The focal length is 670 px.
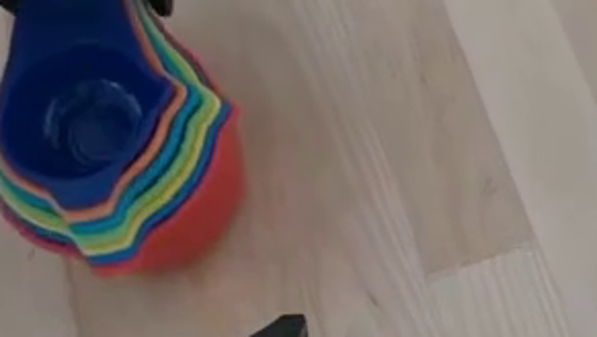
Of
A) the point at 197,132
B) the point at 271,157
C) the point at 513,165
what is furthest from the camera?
the point at 271,157

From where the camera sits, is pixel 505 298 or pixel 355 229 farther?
pixel 355 229

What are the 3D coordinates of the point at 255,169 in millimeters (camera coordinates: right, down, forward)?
(-17, 1, 294)

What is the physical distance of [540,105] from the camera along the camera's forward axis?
28.1cm

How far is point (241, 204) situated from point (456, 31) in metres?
0.123

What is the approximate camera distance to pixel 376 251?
0.272m

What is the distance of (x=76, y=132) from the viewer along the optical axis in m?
0.249

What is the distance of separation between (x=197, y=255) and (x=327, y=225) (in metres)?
0.055

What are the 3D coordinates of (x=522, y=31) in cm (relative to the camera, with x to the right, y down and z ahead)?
(10.1, -6.2, 29.5)

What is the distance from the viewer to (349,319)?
0.865 feet

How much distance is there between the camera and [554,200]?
0.266 m

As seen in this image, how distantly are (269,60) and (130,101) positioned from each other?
0.275 ft

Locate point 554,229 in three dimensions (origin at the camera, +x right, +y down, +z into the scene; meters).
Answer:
(0.105, 0.024, 0.261)

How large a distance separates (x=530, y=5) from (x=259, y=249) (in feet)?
0.538

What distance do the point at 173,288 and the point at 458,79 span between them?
0.496 feet

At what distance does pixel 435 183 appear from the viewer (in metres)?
0.277

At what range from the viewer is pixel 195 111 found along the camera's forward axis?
0.240m

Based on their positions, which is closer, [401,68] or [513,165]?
[513,165]

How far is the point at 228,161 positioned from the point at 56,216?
0.064 m

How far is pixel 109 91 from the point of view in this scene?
25.0cm

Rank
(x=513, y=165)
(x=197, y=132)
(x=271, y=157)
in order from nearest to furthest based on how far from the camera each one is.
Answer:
(x=197, y=132), (x=513, y=165), (x=271, y=157)

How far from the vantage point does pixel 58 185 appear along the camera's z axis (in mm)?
232

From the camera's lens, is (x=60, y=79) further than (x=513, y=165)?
No
